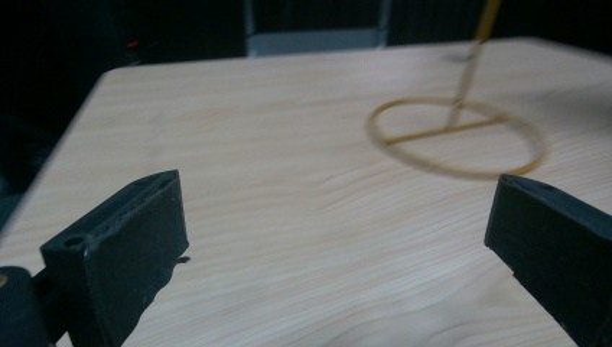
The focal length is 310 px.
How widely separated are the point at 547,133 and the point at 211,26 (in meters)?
1.64

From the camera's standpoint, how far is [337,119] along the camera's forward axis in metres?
0.33

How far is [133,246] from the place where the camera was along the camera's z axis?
6.6 cm

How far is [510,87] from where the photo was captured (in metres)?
0.42

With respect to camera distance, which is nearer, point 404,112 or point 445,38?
point 404,112

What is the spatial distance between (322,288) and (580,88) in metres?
0.47

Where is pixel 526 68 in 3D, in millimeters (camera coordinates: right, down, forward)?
(349, -167, 493)

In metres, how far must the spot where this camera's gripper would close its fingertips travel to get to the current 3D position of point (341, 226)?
0.09

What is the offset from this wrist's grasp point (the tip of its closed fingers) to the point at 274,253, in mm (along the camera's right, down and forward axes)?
(-28, 39, 70)

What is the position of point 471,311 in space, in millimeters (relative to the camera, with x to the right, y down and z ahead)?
(82, 68, 154)

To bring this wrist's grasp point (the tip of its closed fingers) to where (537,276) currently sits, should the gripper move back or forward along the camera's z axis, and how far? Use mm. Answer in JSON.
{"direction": "back", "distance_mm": 39}

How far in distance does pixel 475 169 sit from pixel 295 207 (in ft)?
0.51

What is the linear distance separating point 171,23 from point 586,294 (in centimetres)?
196.8

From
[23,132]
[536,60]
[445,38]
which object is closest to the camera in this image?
[536,60]

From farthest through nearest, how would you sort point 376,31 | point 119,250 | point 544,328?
point 376,31 → point 544,328 → point 119,250

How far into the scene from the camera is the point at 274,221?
8.11 inches

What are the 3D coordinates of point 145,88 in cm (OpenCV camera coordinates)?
(-21.0, -11.0, 40.6)

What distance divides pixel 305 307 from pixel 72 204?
18.1cm

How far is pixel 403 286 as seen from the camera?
166mm

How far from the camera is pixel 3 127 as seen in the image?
100.7 centimetres

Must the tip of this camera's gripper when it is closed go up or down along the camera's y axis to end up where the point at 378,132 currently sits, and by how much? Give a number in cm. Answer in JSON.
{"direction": "up", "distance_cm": 4.8}

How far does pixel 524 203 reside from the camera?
78mm

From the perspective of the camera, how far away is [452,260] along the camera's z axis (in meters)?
0.18

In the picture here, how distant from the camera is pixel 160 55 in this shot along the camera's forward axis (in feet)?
6.00

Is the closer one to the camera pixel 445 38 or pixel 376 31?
pixel 376 31

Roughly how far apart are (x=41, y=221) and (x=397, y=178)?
0.826 ft

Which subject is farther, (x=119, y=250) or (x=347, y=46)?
(x=347, y=46)
